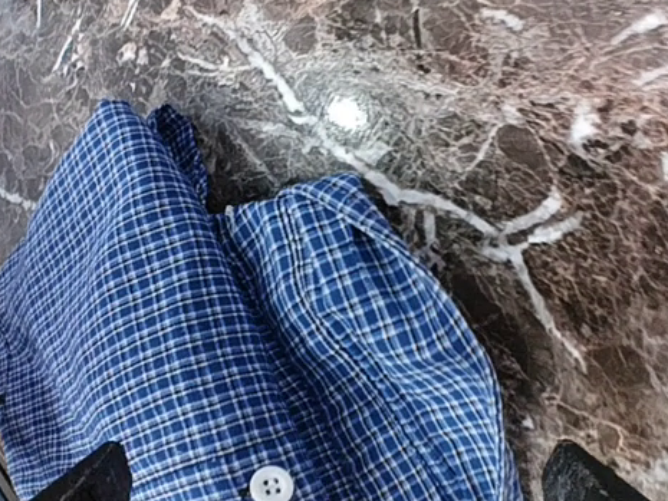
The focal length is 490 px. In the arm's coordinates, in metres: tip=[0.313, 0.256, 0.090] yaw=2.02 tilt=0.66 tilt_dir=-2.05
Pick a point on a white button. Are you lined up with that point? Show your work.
White button: at (270, 484)
Spot straight below the gripper: (420, 398)
Error right in the picture ~ -0.031 m
Error up in the picture ~ -0.019 m
Picture right, in the arm's axes = (cos(yaw), sin(yaw)) = (cos(2.02), sin(2.02)) = (-0.434, 0.901)
Picture up, in the arm's axes = (-sin(yaw), cos(yaw)) = (-0.901, -0.434)
Move = error right * picture right + error up * picture up = -0.031 * (-0.434, 0.901) + (-0.019) * (-0.901, -0.434) = (0.031, -0.020) m
Goal = tip + move = (0.313, 0.256) + (0.031, -0.020) = (0.344, 0.236) m
Distance to move = sqrt(0.031**2 + (-0.020)**2) = 0.037 m
Lined up (within 0.02 m)? 0.037 >= 0.02, so no
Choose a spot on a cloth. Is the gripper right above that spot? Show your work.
Cloth: at (244, 339)
Spot straight below the gripper: (420, 398)
Error right in the picture ~ -0.050 m
Error up in the picture ~ 0.021 m
Picture right, in the arm's axes = (cos(yaw), sin(yaw)) = (cos(2.02), sin(2.02)) = (-0.434, 0.901)
Picture up, in the arm's axes = (-sin(yaw), cos(yaw)) = (-0.901, -0.434)
Move = error right * picture right + error up * picture up = -0.050 * (-0.434, 0.901) + 0.021 * (-0.901, -0.434) = (0.003, -0.054) m
Goal = tip + move = (0.313, 0.256) + (0.003, -0.054) = (0.316, 0.202) m
Distance to move = sqrt(0.003**2 + (-0.054)**2) = 0.054 m
Lined up (within 0.02 m)? 0.054 >= 0.02, so no
